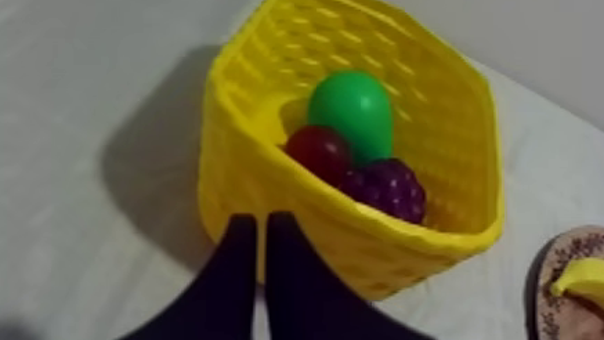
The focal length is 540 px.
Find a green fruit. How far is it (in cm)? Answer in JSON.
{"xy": [348, 105], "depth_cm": 39.2}
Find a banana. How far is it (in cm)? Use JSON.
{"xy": [600, 289], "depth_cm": 35.9}
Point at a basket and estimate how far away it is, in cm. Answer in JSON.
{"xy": [319, 31], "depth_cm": 43.4}
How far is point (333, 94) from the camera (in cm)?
39.9
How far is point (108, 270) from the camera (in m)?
0.278
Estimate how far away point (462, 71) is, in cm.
39.7
